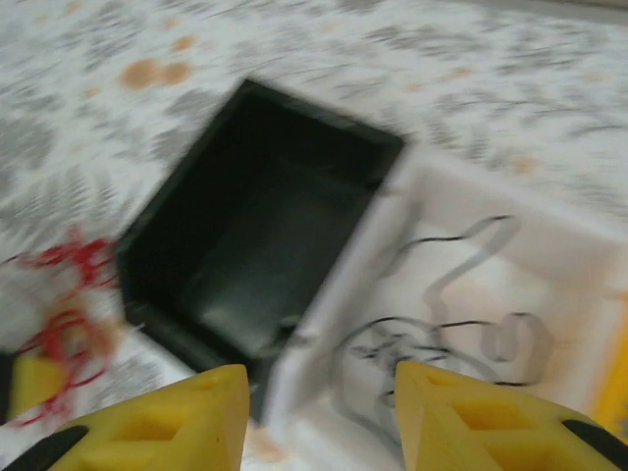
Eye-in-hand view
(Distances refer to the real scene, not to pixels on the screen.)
d(point (501, 308), point (284, 152)) - 192 mm
depth at point (284, 152) - 302 mm
distance from camera to point (207, 31) - 385 mm
depth order point (167, 434) vs point (382, 88) - farther - point (382, 88)
point (10, 138) rearward offset from point (66, 394) - 104 mm
point (66, 394) to point (382, 88) dist - 341 mm
point (501, 308) distance to camera - 243 mm
